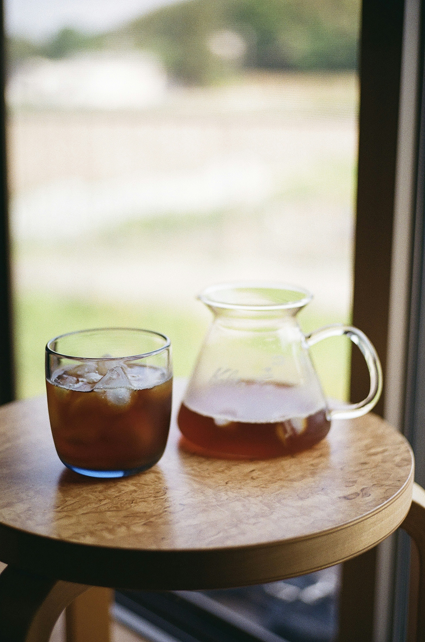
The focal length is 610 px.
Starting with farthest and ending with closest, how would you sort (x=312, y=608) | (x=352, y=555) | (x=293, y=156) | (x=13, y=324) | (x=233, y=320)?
(x=293, y=156) > (x=13, y=324) > (x=312, y=608) > (x=233, y=320) > (x=352, y=555)

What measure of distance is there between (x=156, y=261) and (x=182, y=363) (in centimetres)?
49

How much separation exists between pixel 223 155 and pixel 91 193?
52cm

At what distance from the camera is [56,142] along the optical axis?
2.17 metres

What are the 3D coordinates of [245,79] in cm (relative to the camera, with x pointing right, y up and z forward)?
(12, 87, 219)

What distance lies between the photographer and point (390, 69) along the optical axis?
80 centimetres

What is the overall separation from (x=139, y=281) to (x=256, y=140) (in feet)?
2.72

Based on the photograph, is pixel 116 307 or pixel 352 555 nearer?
pixel 352 555

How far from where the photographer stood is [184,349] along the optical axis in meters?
2.43

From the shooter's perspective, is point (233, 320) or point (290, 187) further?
point (290, 187)

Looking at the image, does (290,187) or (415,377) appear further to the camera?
(290,187)

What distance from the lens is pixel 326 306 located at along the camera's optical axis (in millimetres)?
2400

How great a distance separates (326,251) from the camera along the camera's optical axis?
2225 millimetres

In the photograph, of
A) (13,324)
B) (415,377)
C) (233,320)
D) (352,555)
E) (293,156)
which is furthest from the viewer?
(293,156)

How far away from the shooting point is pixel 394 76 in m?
0.79

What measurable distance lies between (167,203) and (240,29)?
2.34ft

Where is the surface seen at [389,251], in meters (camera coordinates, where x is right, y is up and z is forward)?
(0.24, 0.09, 0.83)

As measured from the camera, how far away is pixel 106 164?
227 cm

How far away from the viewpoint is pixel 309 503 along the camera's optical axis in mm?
540

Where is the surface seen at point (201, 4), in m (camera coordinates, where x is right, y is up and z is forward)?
(-0.03, 1.01, 1.94)

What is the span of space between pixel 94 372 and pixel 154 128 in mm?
1814

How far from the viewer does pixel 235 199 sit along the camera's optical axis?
238cm

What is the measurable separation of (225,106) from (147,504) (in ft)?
6.43
